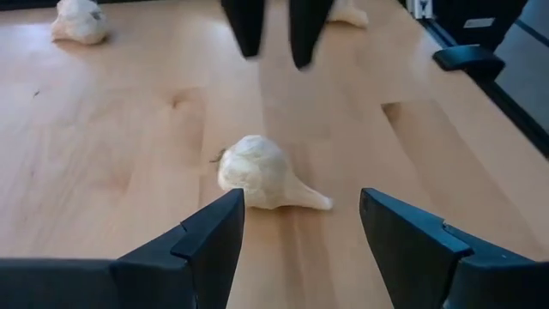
### Distance the end effector must still advance to come level with the garlic bulb, in cm?
3.7 cm in the pointing direction.

